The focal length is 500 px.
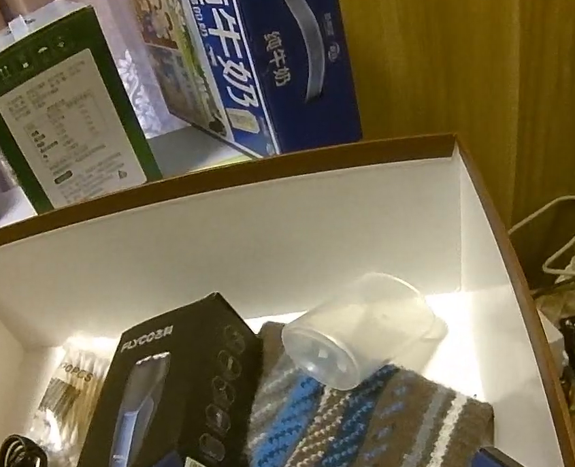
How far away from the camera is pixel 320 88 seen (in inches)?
17.00

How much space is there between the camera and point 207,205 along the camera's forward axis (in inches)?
11.01

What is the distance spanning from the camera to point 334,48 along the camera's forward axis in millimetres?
421

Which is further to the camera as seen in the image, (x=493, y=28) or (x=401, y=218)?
(x=493, y=28)

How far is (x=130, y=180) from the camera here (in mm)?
489

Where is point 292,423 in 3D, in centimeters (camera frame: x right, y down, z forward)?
(0.2, 9.7, 24.8)

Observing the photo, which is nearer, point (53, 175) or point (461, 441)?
point (461, 441)

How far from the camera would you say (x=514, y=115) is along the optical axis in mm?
644

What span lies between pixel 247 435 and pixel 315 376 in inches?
1.86

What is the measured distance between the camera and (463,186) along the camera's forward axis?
0.821 feet

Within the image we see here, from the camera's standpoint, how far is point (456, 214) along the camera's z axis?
0.895 feet

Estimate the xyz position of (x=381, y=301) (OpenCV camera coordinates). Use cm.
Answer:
(5.8, 4.2, 30.8)

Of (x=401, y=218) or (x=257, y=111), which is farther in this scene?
(x=257, y=111)

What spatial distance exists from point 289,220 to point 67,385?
180 millimetres

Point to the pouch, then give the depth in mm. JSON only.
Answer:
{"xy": [369, 439], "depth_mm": 233}

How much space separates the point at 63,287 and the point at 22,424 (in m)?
0.109

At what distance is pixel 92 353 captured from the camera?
13.03 inches

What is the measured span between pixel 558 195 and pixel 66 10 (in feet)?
2.377
